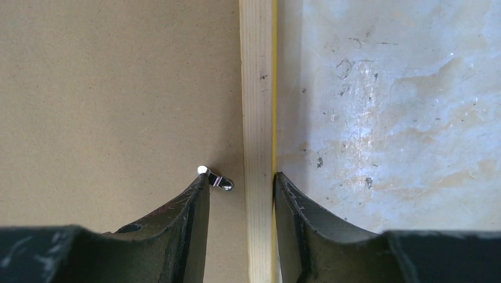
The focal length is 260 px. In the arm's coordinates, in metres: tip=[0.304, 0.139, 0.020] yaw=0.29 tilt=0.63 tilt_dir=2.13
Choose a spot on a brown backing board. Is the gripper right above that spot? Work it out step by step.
Brown backing board: pixel (118, 88)
Going straight down, the gripper lands at: (244, 177)
Error right in the image ≈ -0.076 m
Error up in the image ≈ 0.051 m
Image right, in the arm's axes = (cos(yaw), sin(yaw)) = (cos(0.29), sin(0.29)) = (0.958, 0.286)
Image up, in the arm's axes = (-sin(yaw), cos(yaw)) = (-0.286, 0.958)
Move = error right × image right + error up × image up = -0.076 × (0.958, 0.286) + 0.051 × (-0.286, 0.958) = (-0.087, 0.027) m
Target = tip + move = (0.304, 0.139) + (-0.087, 0.027) = (0.217, 0.166) m
Distance to move = √((-0.087)² + 0.027²) = 0.091 m
Lined up (within 0.02 m)? 0.091 ≥ 0.02, so no
